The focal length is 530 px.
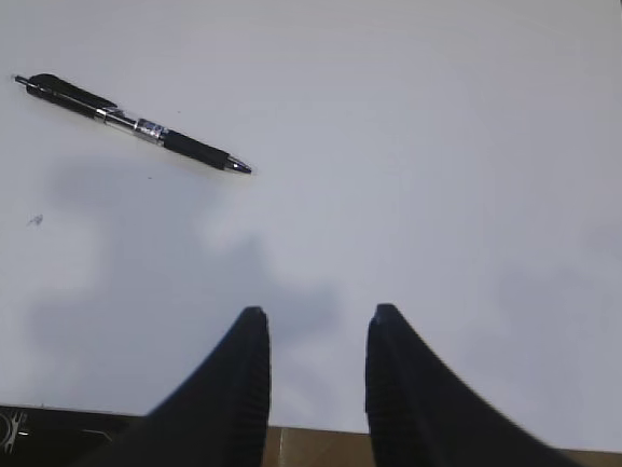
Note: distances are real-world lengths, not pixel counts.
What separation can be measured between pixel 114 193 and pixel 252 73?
4.59 inches

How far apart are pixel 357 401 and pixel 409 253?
3.68 inches

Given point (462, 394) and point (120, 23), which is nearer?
point (462, 394)

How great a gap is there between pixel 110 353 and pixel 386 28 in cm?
27.6

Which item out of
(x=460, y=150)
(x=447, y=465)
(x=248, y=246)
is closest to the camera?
(x=447, y=465)

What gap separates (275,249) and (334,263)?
0.122 ft

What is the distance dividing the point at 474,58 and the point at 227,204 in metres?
0.21

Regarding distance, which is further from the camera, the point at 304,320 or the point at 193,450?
the point at 304,320

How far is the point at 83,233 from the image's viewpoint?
0.994 feet

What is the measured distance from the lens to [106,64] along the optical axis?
330 mm

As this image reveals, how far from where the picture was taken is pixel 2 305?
11.32 inches

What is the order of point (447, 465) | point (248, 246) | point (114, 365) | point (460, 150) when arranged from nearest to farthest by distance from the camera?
point (447, 465) → point (114, 365) → point (248, 246) → point (460, 150)

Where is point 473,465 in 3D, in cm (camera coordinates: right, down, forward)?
(1.9, 2.7, 6.4)

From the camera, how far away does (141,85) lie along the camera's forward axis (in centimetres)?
33.0

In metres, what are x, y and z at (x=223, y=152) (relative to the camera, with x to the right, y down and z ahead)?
(-0.053, -0.049, 0.319)

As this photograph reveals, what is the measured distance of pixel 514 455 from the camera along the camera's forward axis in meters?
0.07

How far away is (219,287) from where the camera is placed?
0.31m

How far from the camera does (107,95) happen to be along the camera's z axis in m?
0.33

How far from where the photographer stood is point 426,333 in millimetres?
321

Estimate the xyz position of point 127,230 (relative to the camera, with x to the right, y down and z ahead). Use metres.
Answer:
(-0.105, -0.002, 0.307)

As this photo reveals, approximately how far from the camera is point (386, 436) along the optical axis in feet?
0.32

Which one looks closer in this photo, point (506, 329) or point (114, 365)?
point (114, 365)

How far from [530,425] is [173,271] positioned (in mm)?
229
